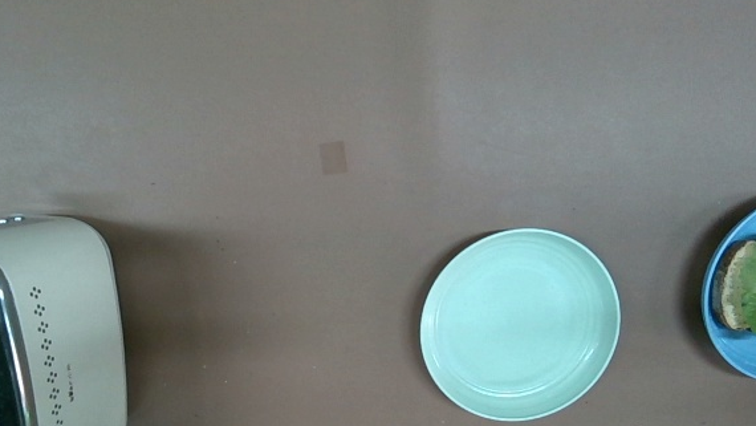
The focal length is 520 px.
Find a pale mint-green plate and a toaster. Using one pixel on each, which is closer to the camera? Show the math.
Pale mint-green plate: pixel (520, 319), depth ≈ 52.3 cm
Toaster: pixel (19, 376), depth ≈ 35.3 cm
Depths: 35.3 < 52.3
Closer to the camera: toaster
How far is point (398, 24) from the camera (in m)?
0.471
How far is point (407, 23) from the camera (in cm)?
47.1
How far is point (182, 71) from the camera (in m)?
0.478
